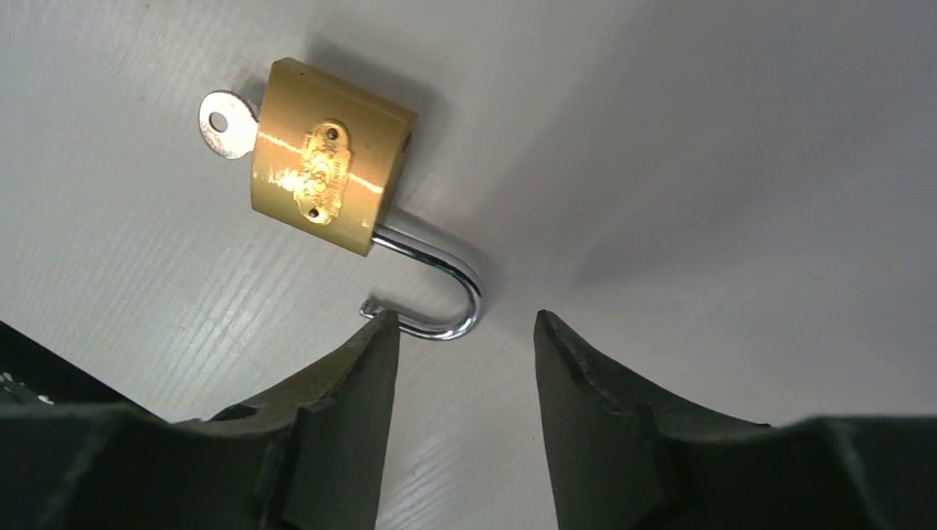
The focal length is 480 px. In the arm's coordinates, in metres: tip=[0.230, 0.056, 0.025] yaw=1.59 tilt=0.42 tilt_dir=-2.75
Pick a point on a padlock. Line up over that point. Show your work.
Padlock: at (326, 138)
Going straight down, the gripper lands at: (475, 291)
Offset right in the picture ≈ -0.039 m
Offset up in the picture ≈ 0.054 m
Picture right, in the arm's axes = (cos(yaw), sin(yaw)) = (cos(1.59), sin(1.59)) = (-0.019, 1.000)
Picture up, in the arm's axes = (-sin(yaw), cos(yaw)) = (-1.000, -0.019)
Move = offset right × picture right + offset up × picture up = -0.039 × (-0.019, 1.000) + 0.054 × (-1.000, -0.019) = (-0.053, -0.040) m
Target = tip + move = (0.230, 0.056) + (-0.053, -0.040) = (0.177, 0.016) m
Length of the move = √((-0.053)² + (-0.040)²) = 0.066 m
Lined up to begin with (within 0.02 m)? 0.066 ≥ 0.02, so no
